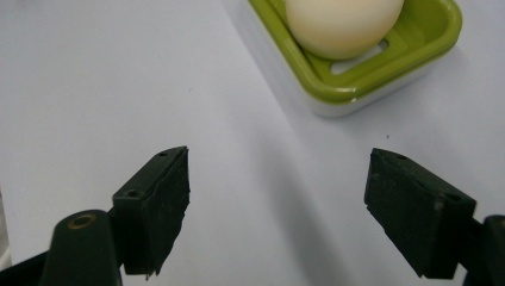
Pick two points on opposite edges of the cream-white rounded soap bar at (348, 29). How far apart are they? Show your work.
Actual size ≈ 5.5 cm
Edges: (290, 29), (390, 29)
Size in pixels = 390 - 290 = 100 px
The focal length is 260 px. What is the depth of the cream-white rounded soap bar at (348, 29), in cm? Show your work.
Depth = focal length · actual size / size in pixels = 260 · 5.5 / 100 = 14.3 cm
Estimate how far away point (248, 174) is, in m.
0.166
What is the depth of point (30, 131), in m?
0.201
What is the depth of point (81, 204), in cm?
17.9
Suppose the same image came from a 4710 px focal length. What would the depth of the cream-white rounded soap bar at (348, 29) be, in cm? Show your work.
Depth = focal length · actual size / size in pixels = 4710 · 5.5 / 100 = 259.1 cm
